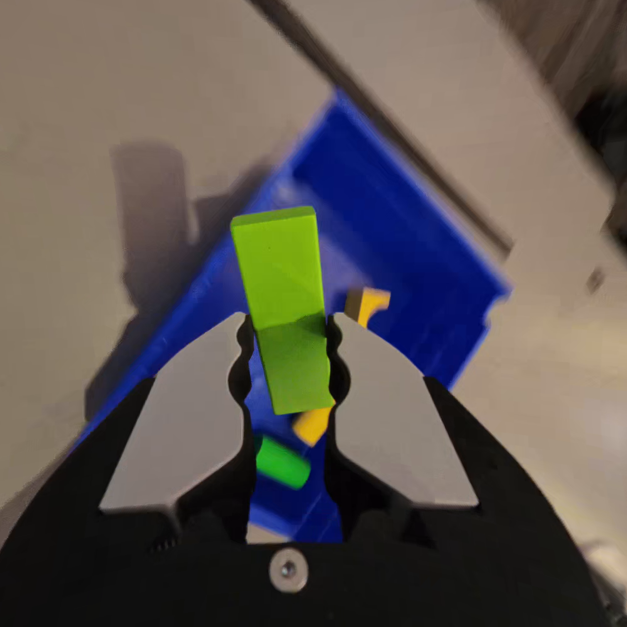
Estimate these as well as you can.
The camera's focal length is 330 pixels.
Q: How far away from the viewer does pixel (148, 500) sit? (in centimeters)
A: 5.9 centimeters
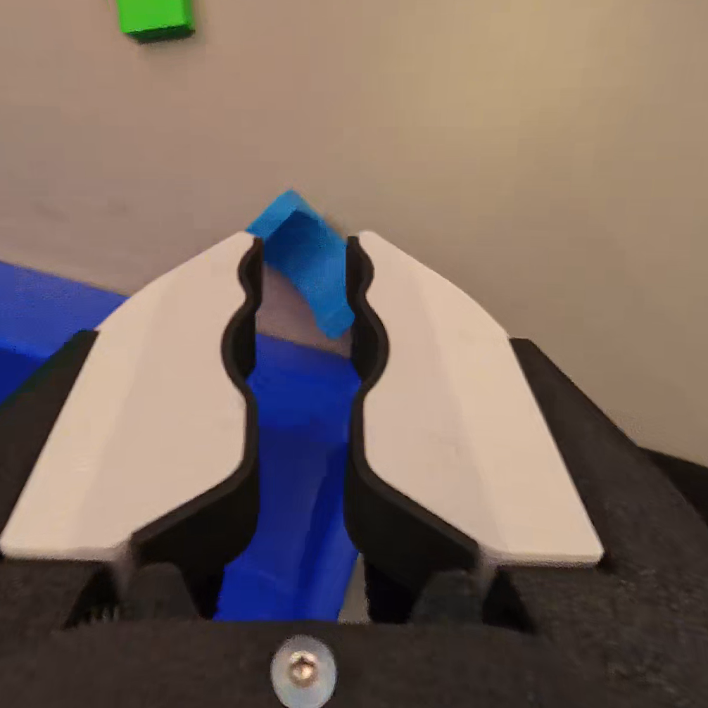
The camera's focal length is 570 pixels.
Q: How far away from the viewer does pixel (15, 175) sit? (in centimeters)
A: 26.0 centimeters
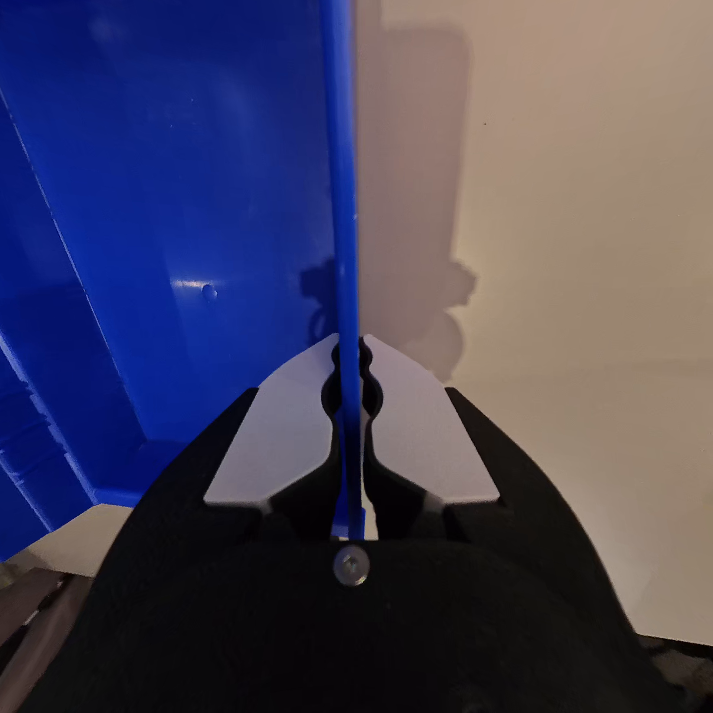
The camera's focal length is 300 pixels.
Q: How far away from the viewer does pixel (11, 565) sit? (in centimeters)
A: 41.9 centimeters
